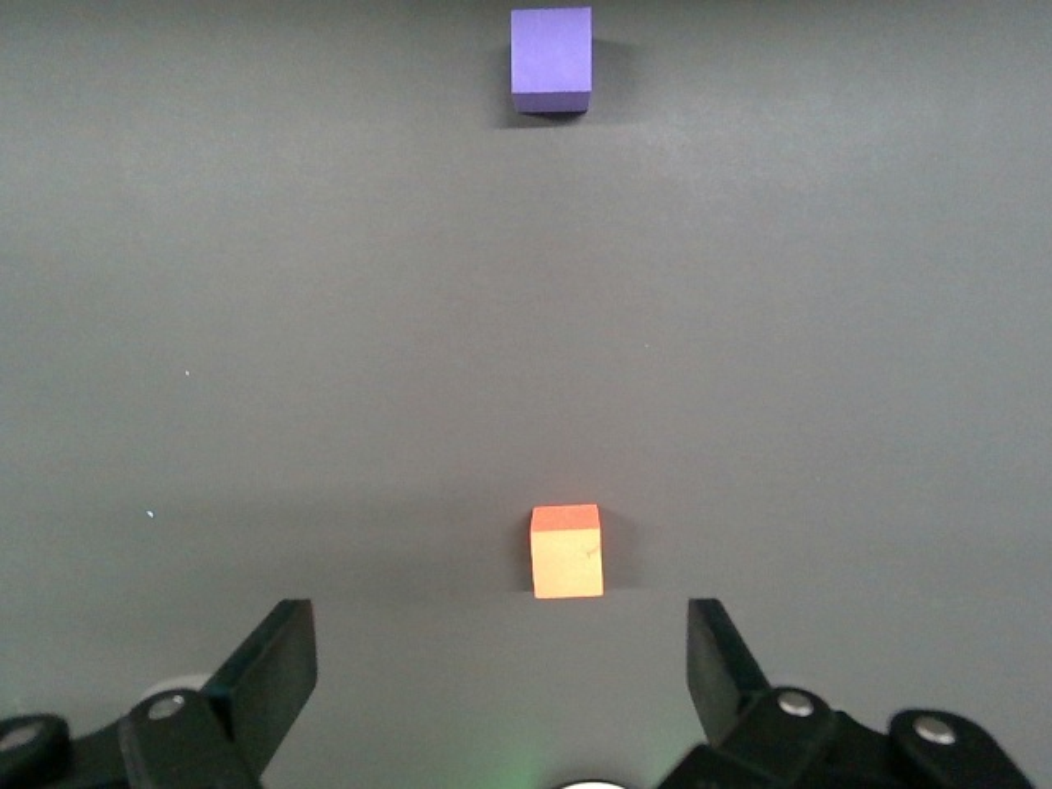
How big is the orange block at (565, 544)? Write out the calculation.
Actual size ~ 8.0 cm
Opposite edges: (564, 507), (568, 597)
Size in the image = sqrt((568 - 564)**2 + (597 - 507)**2) = 90 px
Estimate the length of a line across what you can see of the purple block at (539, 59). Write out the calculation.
Actual size ~ 6.1 cm
Opposite edges: (512, 59), (590, 59)
Size in the image = 590 - 512 = 78 px
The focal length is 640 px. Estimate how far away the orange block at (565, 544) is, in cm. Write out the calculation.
Distance from the camera = focal length * actual size / size in the image = 640 * 8.0 / 90 = 56.9 cm
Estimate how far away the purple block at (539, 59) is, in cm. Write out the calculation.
Distance from the camera = focal length * actual size / size in the image = 640 * 6.1 / 78 = 50.1 cm
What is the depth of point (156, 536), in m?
0.637
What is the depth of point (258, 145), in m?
0.563
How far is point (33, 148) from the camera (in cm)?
57.4
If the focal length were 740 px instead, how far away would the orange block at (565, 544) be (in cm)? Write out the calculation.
Distance from the camera = focal length * actual size / size in the image = 740 * 8.0 / 90 = 65.8 cm
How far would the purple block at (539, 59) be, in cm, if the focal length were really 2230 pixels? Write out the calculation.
Distance from the camera = focal length * actual size / size in the image = 2230 * 6.1 / 78 = 174.4 cm
